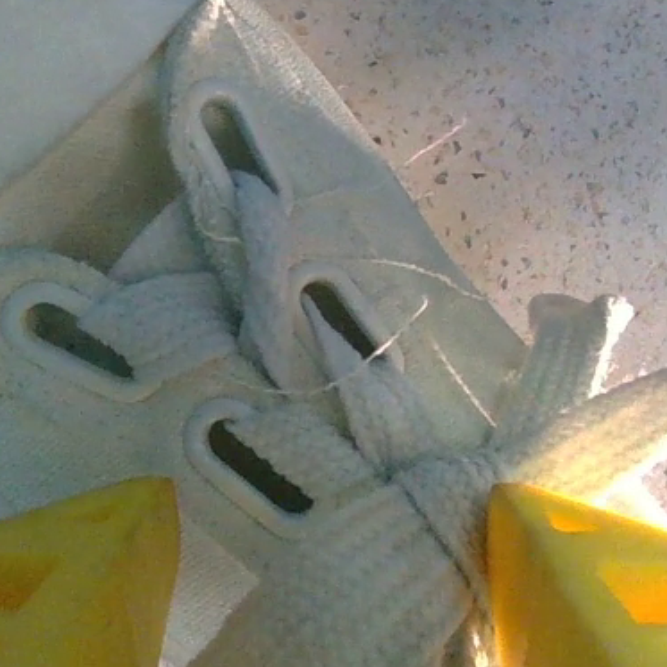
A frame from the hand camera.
how do i move the hand so it points straight at the shoe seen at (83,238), left/right and up/down
0.036 m left, then 0.031 m up

If we only count the gripper's forward direction, how far is the shoe from the fingertips?
0.023 m

